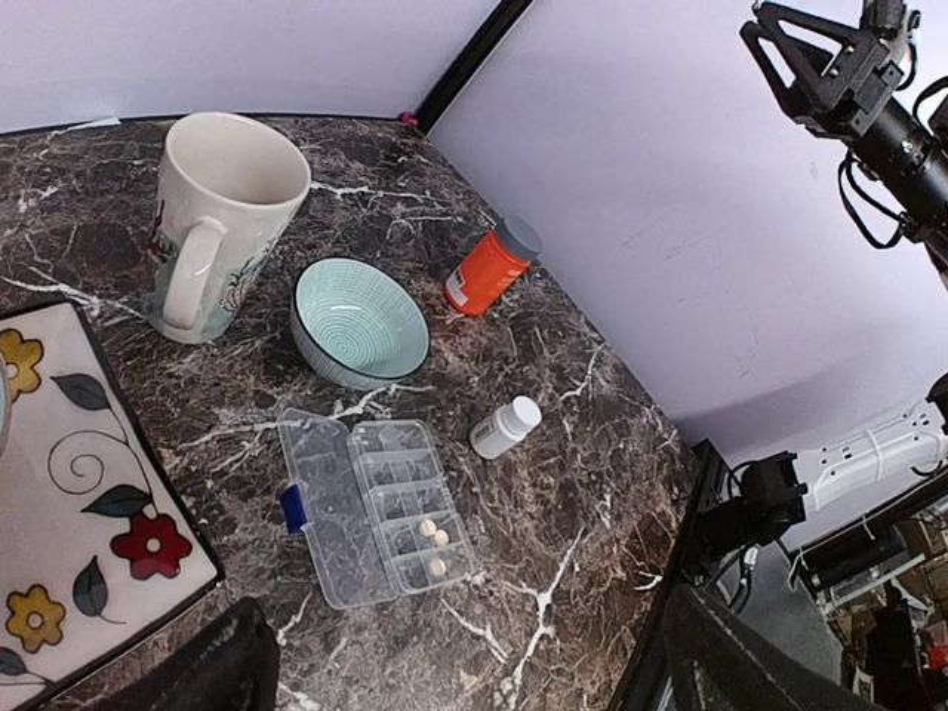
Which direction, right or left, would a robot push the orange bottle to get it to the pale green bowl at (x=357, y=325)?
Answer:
left
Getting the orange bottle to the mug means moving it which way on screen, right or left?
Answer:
left
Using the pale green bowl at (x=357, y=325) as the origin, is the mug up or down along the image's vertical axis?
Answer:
up
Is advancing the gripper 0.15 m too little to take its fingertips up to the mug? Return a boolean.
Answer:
true
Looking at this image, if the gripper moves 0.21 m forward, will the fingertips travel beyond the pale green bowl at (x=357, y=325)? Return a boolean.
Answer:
false
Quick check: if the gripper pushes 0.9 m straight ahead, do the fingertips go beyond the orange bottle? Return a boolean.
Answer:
true
